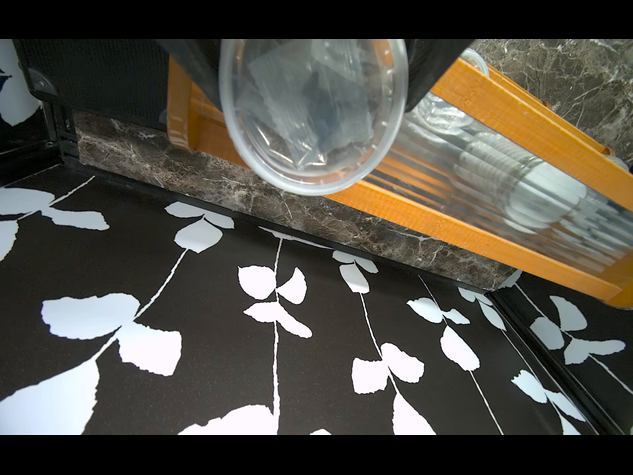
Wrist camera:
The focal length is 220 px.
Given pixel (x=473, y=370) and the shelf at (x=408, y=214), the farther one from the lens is pixel (x=473, y=370).
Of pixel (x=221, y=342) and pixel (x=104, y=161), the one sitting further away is pixel (x=104, y=161).
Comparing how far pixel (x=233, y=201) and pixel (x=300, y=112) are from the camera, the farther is pixel (x=233, y=201).
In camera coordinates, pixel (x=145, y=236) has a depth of 15.6 inches.
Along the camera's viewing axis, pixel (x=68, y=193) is 15.6 inches out.
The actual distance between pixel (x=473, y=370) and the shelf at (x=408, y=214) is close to 18.9 inches.
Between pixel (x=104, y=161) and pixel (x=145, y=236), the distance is 6.5 inches.
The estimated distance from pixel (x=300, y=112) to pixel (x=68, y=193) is 21.3 inches.
